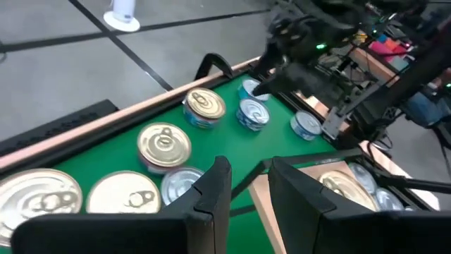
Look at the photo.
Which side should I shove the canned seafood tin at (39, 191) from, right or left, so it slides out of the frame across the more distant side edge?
Left.

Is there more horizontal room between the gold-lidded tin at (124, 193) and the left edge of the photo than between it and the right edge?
No.

